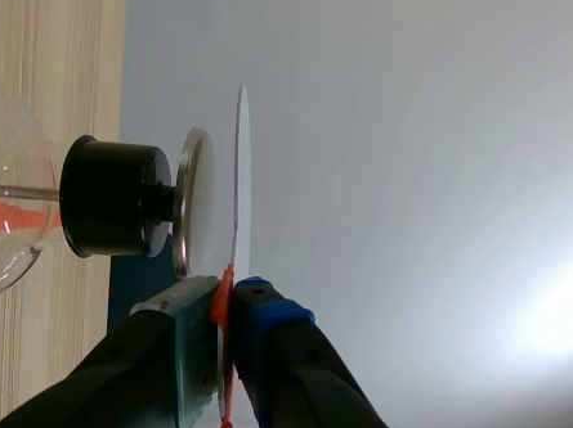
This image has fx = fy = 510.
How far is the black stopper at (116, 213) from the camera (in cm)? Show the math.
Real size ≈ 3.4 cm
Endpoints: (116, 143), (116, 253)
Size in the image = 253 - 143 = 110 px
Depth = focal length * real size / size in the image = 510 * 3.4 / 110 = 15.8 cm
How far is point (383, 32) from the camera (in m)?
0.966
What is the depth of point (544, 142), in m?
1.153
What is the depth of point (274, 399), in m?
0.099
